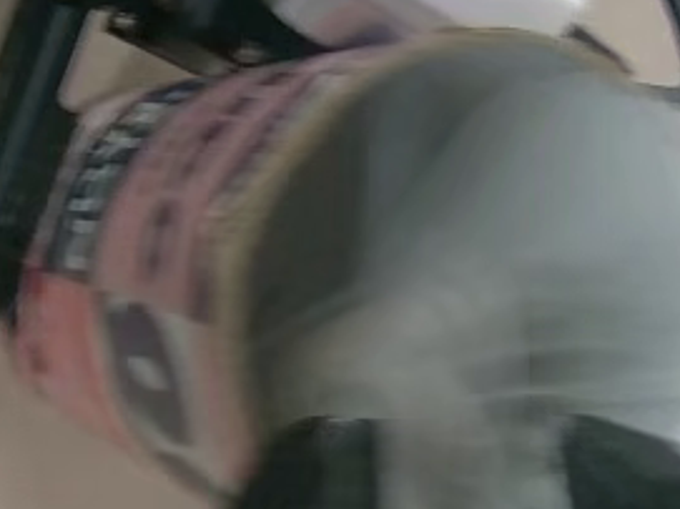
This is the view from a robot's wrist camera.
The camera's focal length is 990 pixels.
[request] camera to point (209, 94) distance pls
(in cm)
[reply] 14.9 centimeters
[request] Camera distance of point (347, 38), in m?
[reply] 0.163 meters
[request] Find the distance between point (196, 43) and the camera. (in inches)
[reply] 7.7 inches
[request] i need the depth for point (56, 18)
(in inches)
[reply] 7.4 inches
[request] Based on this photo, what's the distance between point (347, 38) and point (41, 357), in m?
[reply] 0.082 meters
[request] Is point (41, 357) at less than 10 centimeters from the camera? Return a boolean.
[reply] false
